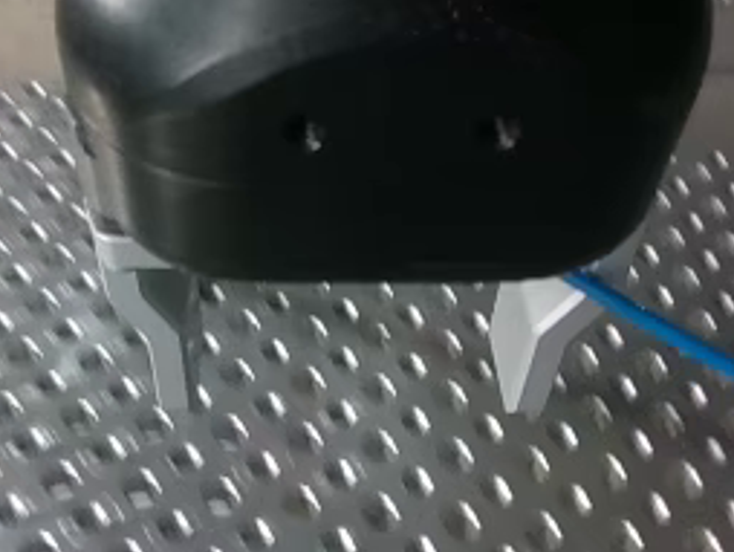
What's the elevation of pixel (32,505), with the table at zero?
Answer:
0.0 inches
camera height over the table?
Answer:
7.5 inches
